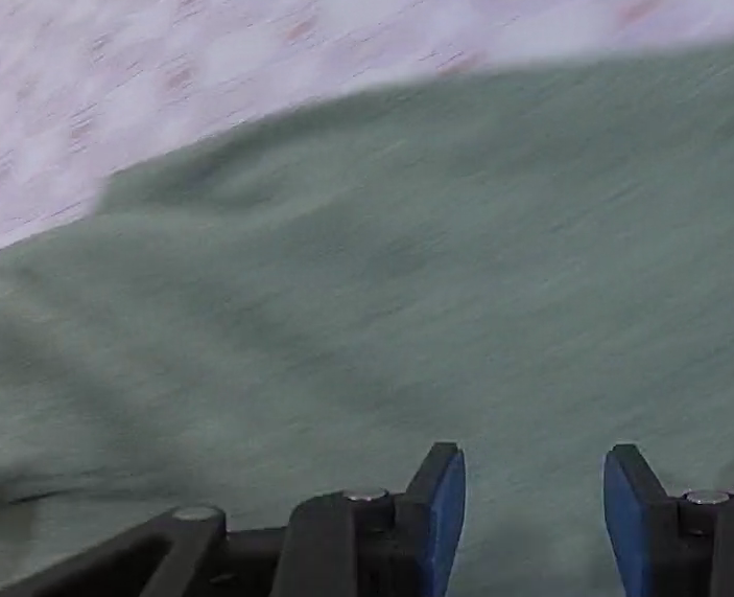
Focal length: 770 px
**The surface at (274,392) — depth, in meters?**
roughly 0.243 meters

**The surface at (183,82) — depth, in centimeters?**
roughly 42.6 centimeters

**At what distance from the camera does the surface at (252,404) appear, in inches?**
roughly 9.6 inches

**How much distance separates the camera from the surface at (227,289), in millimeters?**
roughly 268 millimeters

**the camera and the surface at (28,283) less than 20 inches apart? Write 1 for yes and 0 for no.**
1

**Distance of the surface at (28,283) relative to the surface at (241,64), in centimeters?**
roughly 17.2 centimeters

